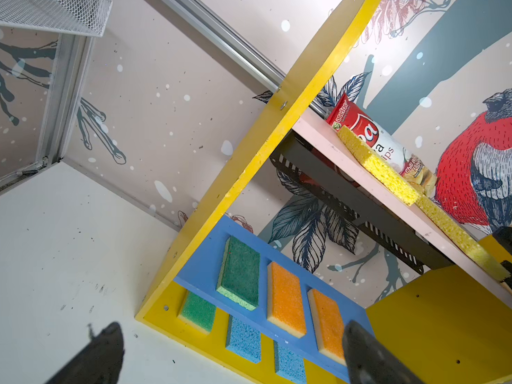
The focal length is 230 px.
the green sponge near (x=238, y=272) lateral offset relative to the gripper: right: 1.6 cm
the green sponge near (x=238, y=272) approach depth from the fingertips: 24.4 cm
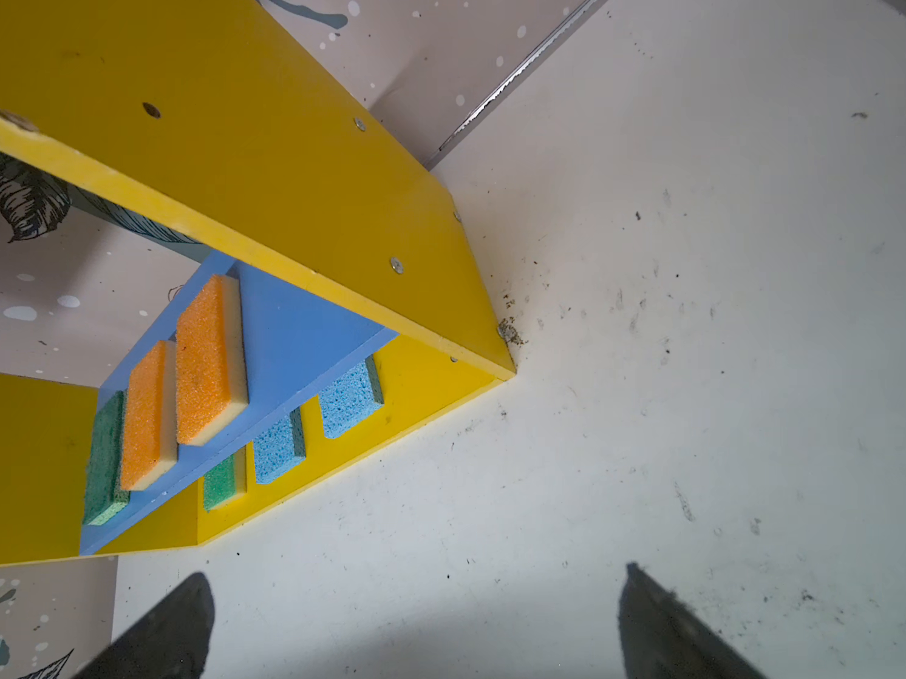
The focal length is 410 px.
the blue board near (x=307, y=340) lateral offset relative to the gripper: left: 6.9 cm
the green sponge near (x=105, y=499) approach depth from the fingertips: 23.8 cm
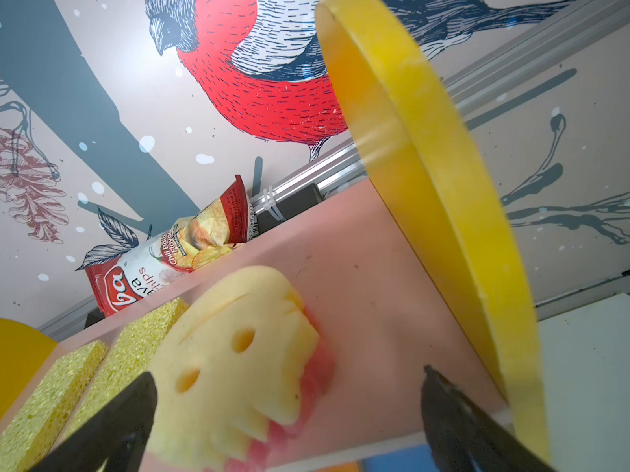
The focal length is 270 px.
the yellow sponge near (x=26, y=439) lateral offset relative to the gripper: left: 21.8 cm
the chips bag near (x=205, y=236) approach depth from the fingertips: 19.9 cm
